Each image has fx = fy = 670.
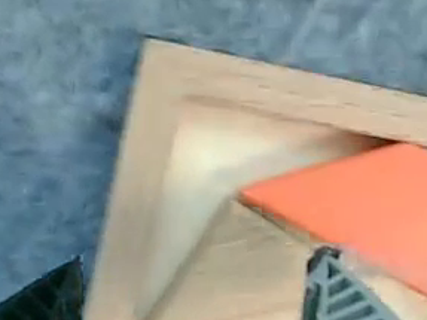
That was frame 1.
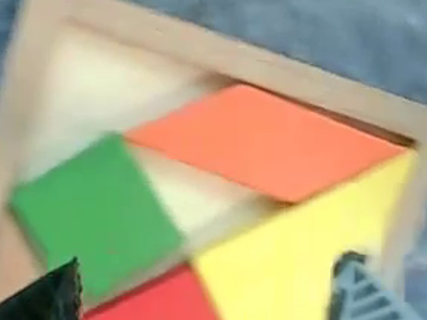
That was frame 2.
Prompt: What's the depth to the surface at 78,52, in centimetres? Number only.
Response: 18.0

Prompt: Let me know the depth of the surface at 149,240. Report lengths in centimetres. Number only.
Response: 18.0

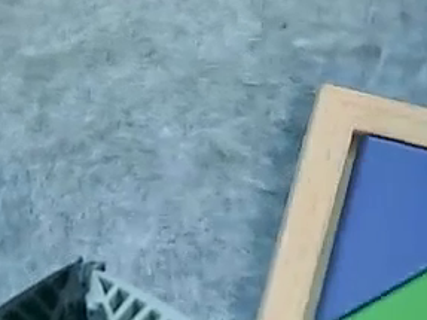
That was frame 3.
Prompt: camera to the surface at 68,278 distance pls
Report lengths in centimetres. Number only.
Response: 12.3

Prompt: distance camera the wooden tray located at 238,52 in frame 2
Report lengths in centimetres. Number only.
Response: 18.3

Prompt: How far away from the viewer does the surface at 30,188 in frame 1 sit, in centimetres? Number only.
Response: 14.1

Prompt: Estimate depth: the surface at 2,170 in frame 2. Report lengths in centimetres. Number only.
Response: 17.3

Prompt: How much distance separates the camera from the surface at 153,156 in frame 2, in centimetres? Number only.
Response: 18.6

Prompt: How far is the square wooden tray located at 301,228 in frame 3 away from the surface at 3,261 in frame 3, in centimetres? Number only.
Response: 7.8

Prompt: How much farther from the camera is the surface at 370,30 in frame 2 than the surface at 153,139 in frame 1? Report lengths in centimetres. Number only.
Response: 6.2

